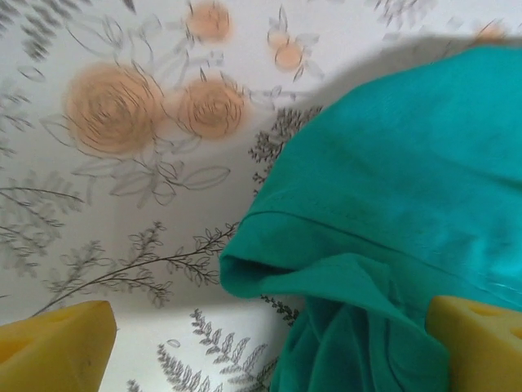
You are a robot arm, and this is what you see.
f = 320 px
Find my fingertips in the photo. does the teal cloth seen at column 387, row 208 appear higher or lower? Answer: higher
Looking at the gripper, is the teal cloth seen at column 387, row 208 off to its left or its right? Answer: right
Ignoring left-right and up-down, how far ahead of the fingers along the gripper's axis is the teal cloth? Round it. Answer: ~4cm
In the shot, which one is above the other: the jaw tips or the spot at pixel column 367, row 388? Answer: the jaw tips
